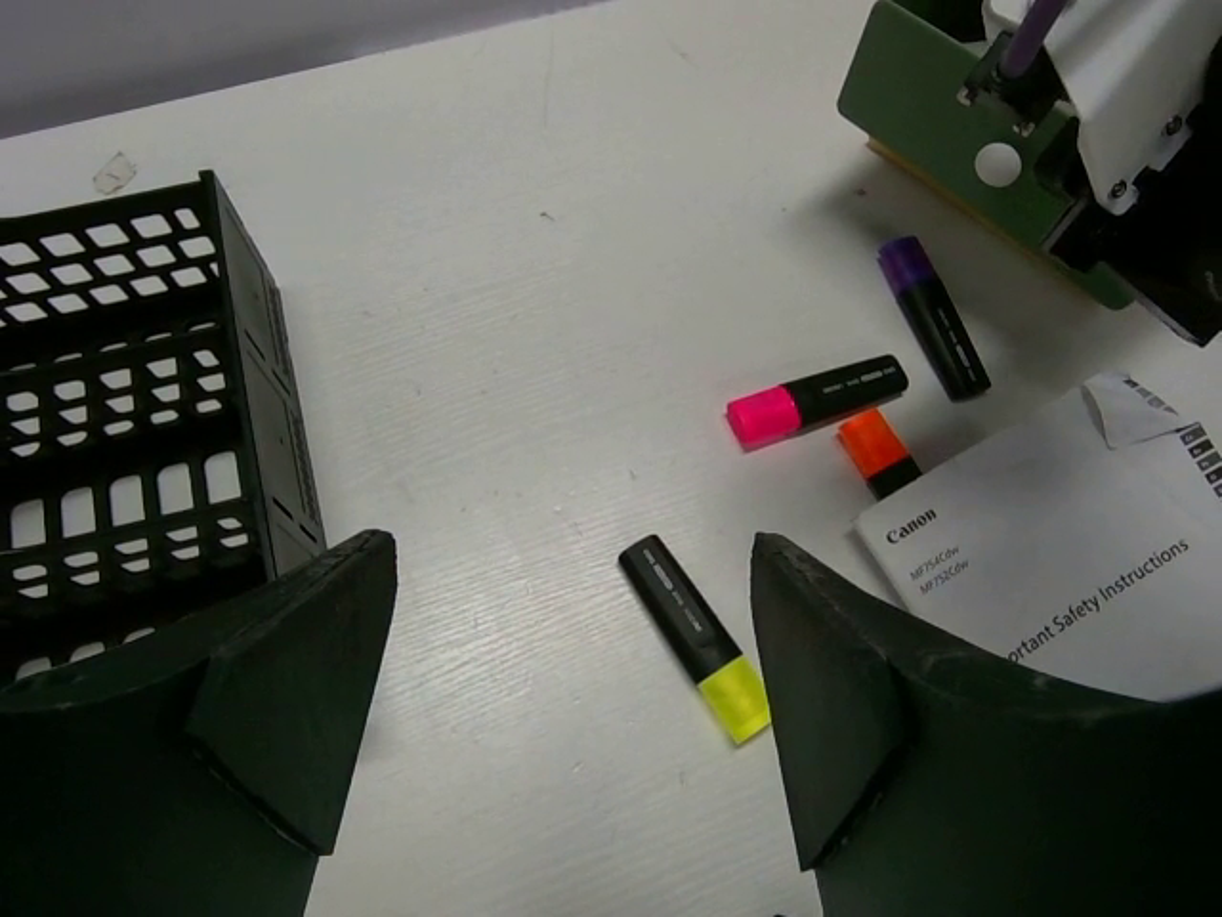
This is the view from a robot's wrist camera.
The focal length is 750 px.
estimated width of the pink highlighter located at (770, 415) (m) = 0.03
